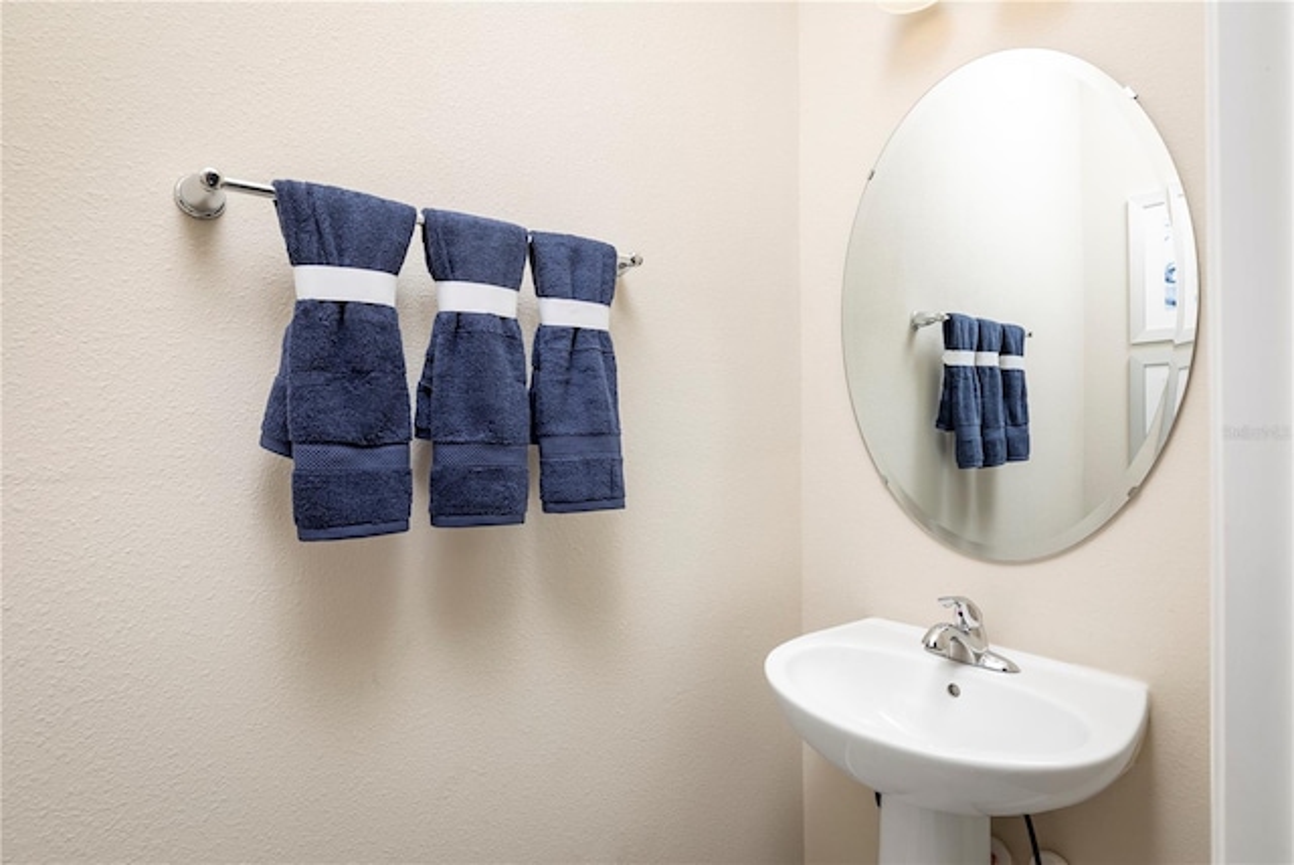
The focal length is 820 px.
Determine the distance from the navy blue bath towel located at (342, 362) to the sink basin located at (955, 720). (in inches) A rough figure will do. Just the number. 38
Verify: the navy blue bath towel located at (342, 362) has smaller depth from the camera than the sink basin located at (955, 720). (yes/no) Yes
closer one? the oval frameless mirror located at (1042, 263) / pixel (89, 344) pixel (89, 344)
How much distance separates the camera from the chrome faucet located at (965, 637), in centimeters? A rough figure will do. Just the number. 121
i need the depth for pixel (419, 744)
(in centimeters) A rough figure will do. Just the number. 110
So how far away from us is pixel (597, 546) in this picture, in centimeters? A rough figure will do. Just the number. 126
